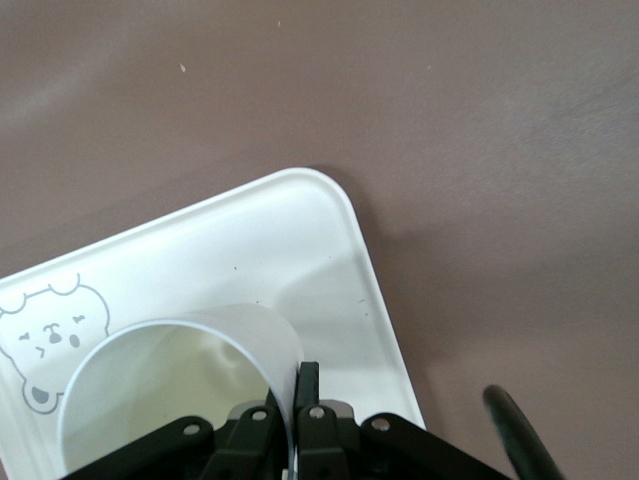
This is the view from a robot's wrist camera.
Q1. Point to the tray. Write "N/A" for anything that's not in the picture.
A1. x=251, y=259

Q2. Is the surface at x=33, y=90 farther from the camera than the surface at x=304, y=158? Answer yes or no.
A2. yes

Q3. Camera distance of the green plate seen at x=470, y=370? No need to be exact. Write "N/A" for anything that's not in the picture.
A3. N/A

